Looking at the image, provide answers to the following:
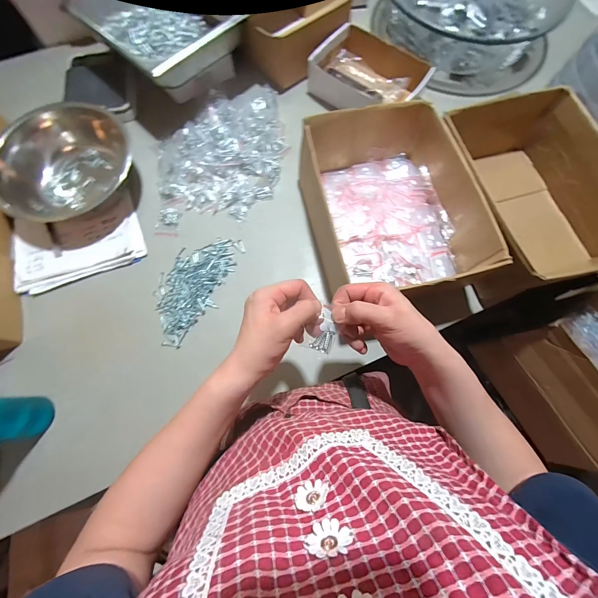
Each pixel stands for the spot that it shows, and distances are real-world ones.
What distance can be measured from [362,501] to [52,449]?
1.705 ft

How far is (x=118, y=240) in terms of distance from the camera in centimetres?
54.1

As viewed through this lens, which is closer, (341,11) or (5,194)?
(5,194)

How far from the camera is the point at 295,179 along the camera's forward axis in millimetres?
586

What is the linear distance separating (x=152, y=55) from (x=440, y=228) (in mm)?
695

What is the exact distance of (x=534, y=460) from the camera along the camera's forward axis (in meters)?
0.319

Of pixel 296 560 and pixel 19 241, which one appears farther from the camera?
pixel 19 241

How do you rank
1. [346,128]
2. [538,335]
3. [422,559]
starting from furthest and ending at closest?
[538,335] → [346,128] → [422,559]

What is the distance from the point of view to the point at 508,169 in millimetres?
593

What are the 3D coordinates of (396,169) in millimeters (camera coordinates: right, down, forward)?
(190, -253, 544)

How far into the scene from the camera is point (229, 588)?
5.97 inches

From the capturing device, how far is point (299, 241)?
55.4 centimetres

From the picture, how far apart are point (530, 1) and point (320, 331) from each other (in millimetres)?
964

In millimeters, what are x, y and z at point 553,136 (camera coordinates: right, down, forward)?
(476, -305, 518)

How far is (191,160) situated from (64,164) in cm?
25.7

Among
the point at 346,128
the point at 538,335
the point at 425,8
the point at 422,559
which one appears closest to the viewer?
the point at 422,559

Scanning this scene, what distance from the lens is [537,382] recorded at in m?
0.582

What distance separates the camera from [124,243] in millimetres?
537

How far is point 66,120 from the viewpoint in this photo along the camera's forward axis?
50.3cm

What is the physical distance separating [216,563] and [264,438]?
0.109m

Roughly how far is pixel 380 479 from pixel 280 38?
30.16 inches

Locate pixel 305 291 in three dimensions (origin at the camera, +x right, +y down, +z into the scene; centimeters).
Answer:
(0.7, -0.8, 31.6)

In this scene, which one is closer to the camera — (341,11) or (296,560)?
(296,560)
